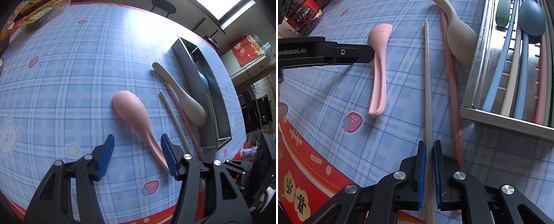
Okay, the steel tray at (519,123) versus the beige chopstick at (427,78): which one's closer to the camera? the steel tray
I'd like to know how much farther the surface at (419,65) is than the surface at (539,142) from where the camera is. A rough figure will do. approx. 0.06 metres
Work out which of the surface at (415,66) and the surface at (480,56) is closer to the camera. the surface at (480,56)
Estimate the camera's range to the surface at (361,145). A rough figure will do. approx. 0.16 metres
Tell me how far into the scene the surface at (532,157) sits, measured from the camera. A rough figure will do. approx. 0.10 metres
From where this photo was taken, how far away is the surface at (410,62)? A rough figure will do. approx. 0.17 metres
